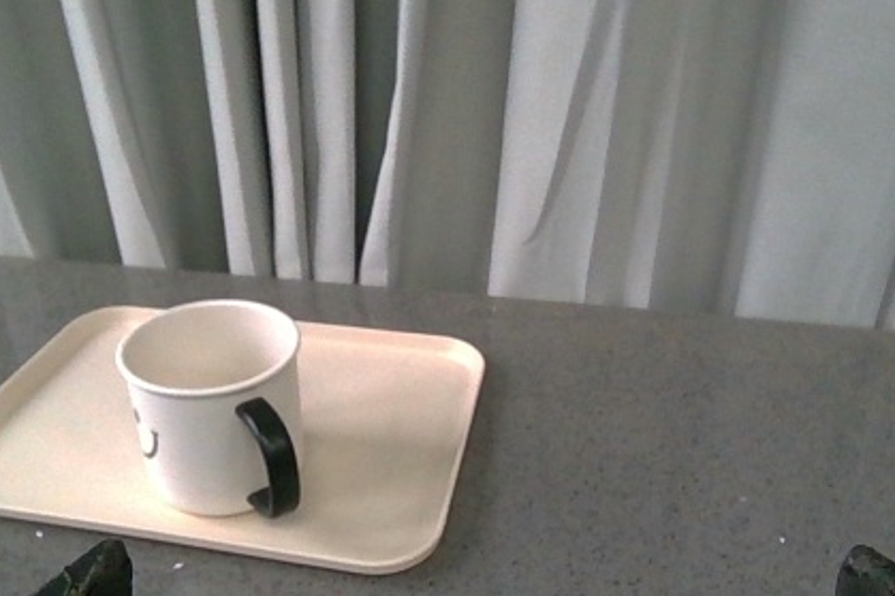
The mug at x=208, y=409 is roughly 8.2 cm across.
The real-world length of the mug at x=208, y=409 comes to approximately 11.9 cm.
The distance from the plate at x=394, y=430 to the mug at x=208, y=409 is 15.2 cm.
